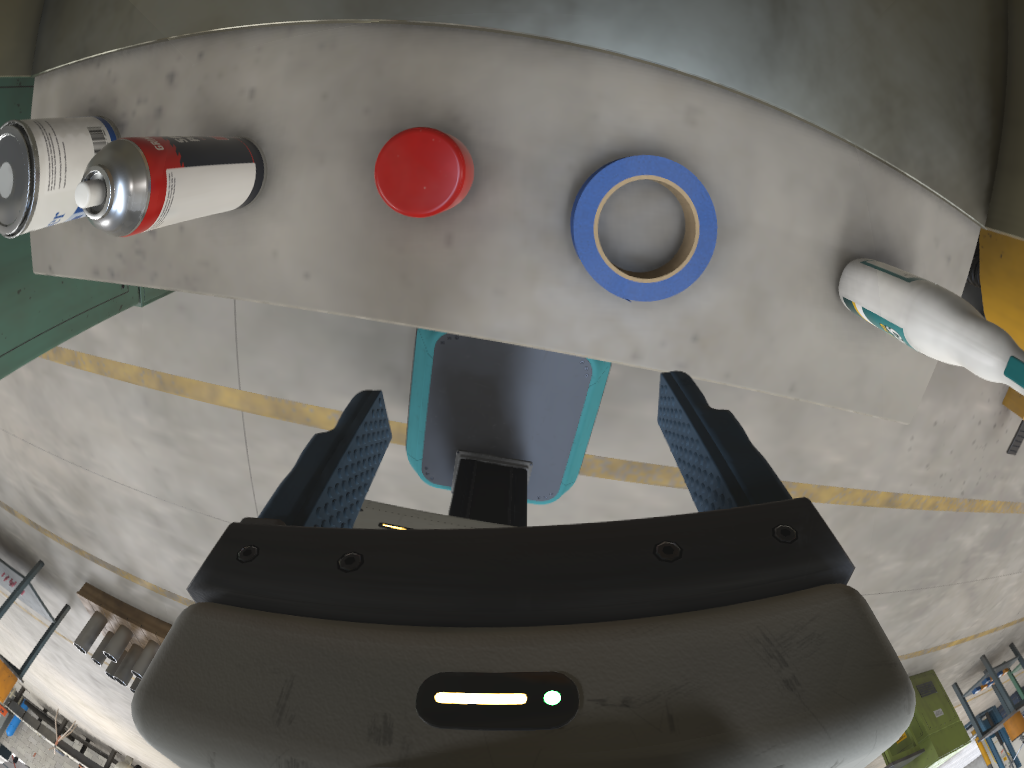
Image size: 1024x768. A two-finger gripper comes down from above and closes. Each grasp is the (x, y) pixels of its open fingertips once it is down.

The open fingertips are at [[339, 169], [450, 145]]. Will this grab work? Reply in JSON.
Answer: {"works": false, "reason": "finger_hits_object"}

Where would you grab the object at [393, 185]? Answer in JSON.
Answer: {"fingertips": [[427, 229], [430, 116]]}

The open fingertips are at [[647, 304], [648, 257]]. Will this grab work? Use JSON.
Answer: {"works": true}

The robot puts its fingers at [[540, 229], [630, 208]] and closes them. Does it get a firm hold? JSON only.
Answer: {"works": true}

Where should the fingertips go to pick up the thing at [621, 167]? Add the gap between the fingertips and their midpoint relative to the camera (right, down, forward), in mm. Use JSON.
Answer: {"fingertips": [[655, 199], [677, 152]], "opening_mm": 42, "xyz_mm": [119, -160, 326]}

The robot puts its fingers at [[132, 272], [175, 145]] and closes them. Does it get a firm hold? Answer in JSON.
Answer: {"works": false, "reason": "slips"}

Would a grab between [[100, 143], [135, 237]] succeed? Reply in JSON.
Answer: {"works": true}

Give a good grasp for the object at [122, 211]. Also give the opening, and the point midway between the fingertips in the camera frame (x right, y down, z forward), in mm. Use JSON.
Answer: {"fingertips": [[102, 249], [142, 124]], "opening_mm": 86, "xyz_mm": [-239, -118, 200]}

